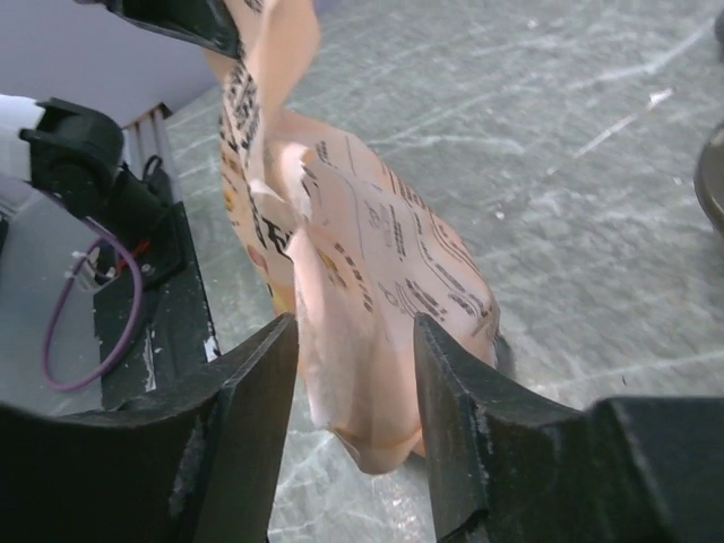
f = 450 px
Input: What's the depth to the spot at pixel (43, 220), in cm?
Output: It's about 64.4 centimetres away.
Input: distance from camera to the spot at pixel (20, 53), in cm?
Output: About 59.6 centimetres from the camera.
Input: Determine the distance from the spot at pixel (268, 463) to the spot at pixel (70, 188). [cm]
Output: I'd say 42.1 centimetres.
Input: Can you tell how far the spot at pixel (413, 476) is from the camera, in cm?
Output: Maybe 26.7 centimetres.
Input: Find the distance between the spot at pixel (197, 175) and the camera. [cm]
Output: 55.6 centimetres or so.
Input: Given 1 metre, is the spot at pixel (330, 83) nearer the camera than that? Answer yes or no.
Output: Yes.
